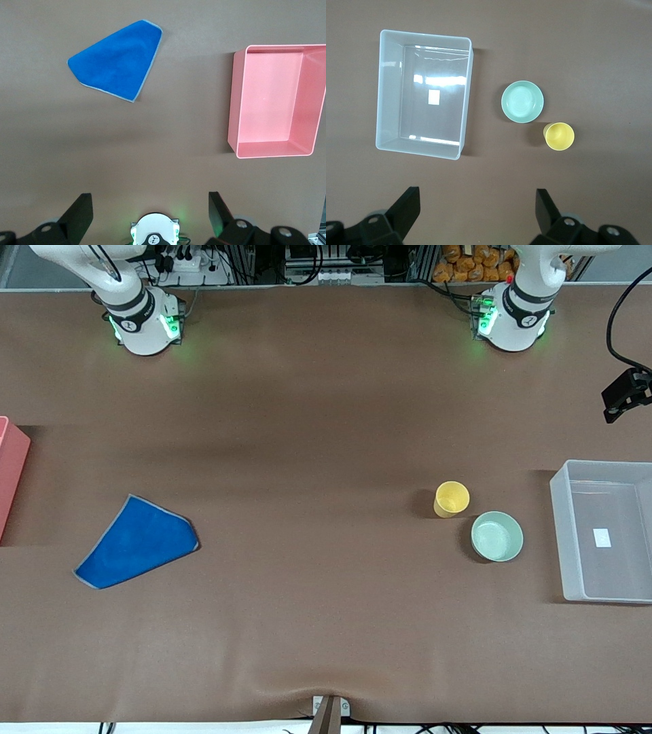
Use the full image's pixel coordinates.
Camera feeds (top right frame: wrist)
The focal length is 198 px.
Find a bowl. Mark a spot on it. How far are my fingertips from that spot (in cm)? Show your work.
Where the fingertips would meet: pixel (478, 199), depth ~ 16.4 cm
Bowl: pixel (523, 102), depth ~ 60.5 cm
Forward = object depth - fingertip depth = 60.5 - 16.4 = 44.1 cm
Right of the fingertips ~ 11.0 cm
Down from the fingertips ~ -13.0 cm
Total distance = sqrt(forward**2 + right**2 + down**2) = sqrt(44.1**2 + 11.0**2 + (-13.0)**2) = 47.3 cm
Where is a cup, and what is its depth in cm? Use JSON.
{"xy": [559, 136], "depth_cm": 59.6}
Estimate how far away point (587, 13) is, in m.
0.562
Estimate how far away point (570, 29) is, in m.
0.571
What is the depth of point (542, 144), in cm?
61.9
